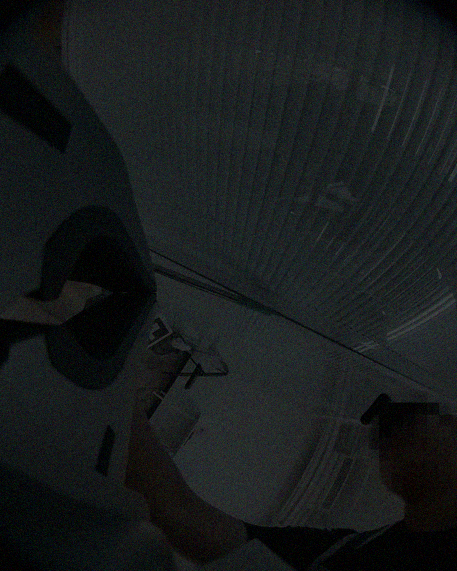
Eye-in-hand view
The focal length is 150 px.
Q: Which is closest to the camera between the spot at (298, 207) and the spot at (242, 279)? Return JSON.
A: {"value": "spot at (298, 207)"}
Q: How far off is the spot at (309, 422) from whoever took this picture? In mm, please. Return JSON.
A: {"value_mm": 1777}
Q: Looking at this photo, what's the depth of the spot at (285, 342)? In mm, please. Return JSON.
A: {"value_mm": 486}
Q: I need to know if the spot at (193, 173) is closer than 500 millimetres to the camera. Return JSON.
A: {"value": true}
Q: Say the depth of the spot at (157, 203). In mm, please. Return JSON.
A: {"value_mm": 329}
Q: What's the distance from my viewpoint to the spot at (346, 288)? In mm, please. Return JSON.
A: {"value_mm": 238}
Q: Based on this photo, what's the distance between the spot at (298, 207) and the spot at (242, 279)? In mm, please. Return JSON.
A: {"value_mm": 214}
